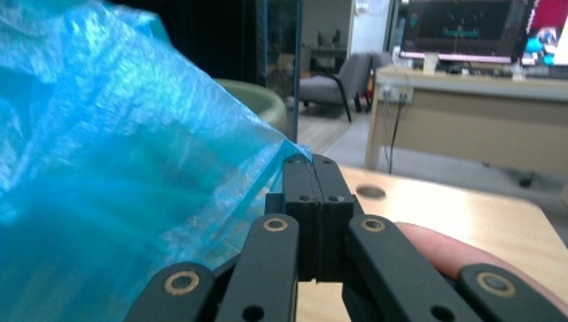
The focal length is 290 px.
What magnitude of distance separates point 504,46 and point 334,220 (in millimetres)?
2143

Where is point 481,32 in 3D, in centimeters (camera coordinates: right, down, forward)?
(115.6, -74.4, 168.0)

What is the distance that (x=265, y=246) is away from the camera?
0.063 metres

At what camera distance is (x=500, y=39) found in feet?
5.467

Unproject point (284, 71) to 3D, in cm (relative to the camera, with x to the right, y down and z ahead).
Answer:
(1.0, -57.6, 188.5)

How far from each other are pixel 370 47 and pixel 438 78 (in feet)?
12.494

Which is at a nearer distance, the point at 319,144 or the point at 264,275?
the point at 264,275

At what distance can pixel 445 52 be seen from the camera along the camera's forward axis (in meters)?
1.762

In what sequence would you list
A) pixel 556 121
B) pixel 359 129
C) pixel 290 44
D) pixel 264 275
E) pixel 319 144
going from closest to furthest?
pixel 264 275, pixel 556 121, pixel 290 44, pixel 319 144, pixel 359 129

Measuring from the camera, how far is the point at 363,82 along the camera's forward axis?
3949 millimetres

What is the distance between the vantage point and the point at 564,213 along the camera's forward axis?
169.9 centimetres

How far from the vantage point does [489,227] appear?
1.333 ft

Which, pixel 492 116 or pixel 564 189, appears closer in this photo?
pixel 492 116

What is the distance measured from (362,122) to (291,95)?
1642 millimetres

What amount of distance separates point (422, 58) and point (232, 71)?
3.906 ft

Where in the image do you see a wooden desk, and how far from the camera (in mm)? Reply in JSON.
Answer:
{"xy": [469, 106], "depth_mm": 1433}

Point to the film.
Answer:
[114, 167]

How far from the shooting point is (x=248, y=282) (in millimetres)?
54

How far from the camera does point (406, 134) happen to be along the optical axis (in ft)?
5.274
